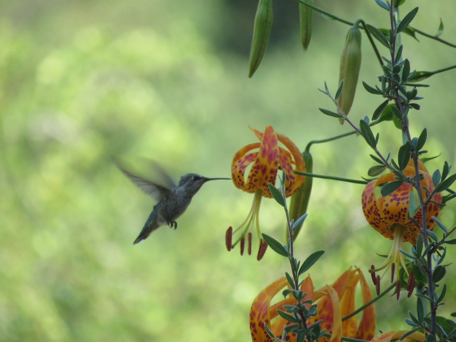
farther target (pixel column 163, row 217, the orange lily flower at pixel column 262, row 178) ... Pixel column 163, row 217.
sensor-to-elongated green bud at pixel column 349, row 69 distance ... 61.2cm.
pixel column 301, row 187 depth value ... 65.3cm.
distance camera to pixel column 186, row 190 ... 89.5cm.
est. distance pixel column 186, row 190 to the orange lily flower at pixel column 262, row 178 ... 26.1cm.
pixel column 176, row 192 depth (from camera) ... 91.0cm.
